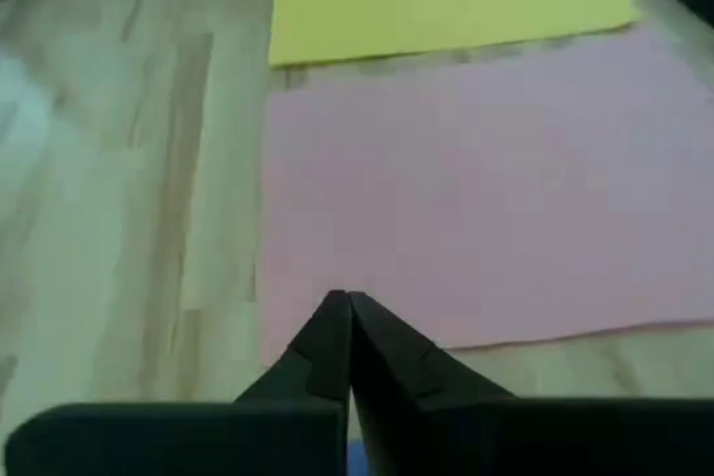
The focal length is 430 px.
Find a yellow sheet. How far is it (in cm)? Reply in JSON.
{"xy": [328, 31], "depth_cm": 40.6}
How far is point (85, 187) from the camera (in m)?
0.327
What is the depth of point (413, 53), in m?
0.365
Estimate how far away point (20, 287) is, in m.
0.279
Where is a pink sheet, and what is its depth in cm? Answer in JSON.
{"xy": [501, 192], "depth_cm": 26.5}
